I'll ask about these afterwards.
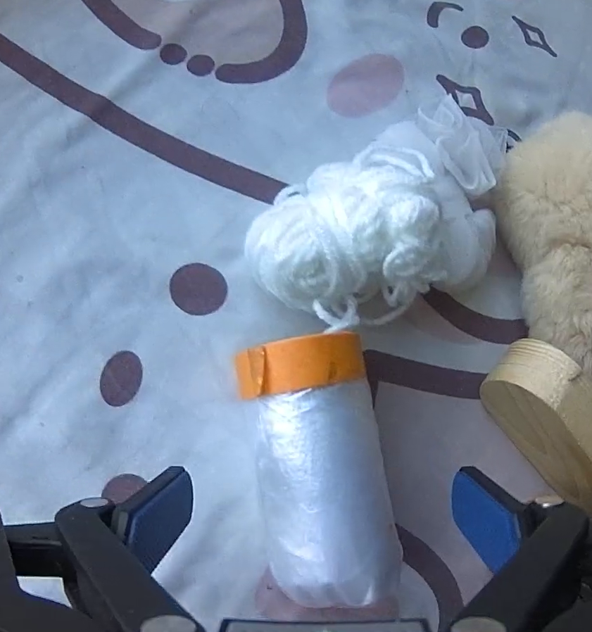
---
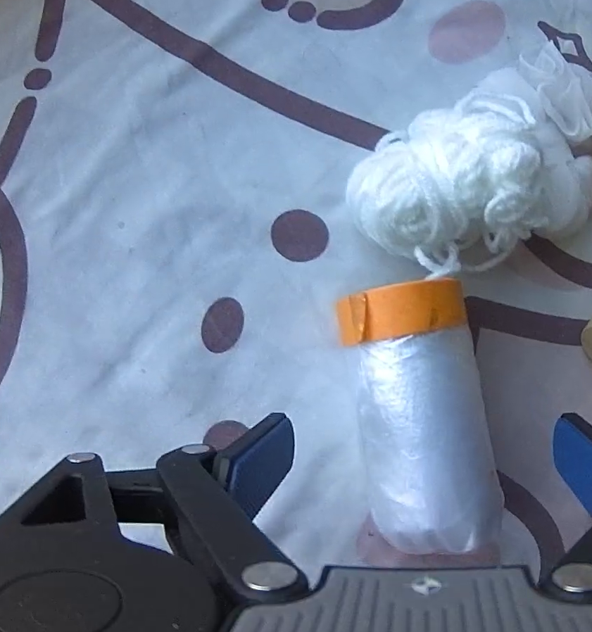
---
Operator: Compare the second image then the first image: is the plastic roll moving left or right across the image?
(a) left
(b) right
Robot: (a) left
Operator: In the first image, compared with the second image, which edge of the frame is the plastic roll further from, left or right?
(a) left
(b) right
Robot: (b) right
